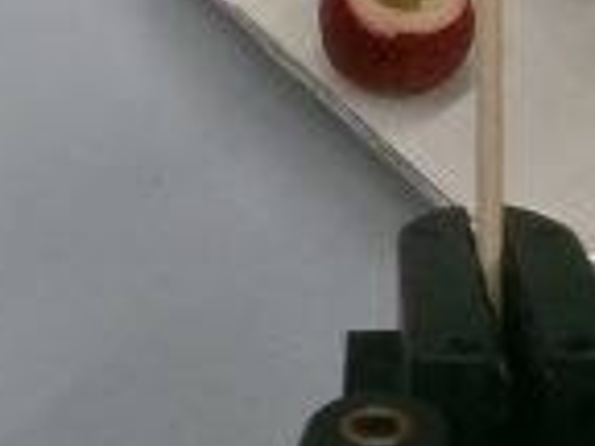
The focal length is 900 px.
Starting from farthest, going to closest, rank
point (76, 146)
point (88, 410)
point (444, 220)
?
point (76, 146), point (88, 410), point (444, 220)

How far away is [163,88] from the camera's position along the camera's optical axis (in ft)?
0.640

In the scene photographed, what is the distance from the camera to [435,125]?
18.2cm

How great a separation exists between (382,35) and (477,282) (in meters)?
0.093

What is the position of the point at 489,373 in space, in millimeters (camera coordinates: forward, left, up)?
(76, -17, -13)

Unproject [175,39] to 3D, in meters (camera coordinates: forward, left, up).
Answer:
(0.202, 0.026, 0.041)

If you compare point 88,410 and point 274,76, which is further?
point 274,76

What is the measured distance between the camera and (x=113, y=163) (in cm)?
18.5

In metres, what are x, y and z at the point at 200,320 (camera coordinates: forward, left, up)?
(0.165, 0.017, -0.018)

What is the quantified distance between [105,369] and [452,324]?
95 millimetres

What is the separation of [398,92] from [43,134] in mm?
74

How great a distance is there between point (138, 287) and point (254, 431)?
0.119ft

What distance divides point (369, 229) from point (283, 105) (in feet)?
0.117

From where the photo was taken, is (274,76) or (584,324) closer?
(584,324)

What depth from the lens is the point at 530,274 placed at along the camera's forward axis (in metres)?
0.085

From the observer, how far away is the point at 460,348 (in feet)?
0.256

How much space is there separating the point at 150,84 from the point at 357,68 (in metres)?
0.047

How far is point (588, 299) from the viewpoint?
8.1cm

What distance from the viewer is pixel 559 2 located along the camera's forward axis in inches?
7.82

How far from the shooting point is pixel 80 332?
16.6 centimetres

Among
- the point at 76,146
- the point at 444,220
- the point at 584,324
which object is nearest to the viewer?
the point at 584,324

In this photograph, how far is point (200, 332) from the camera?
0.538ft
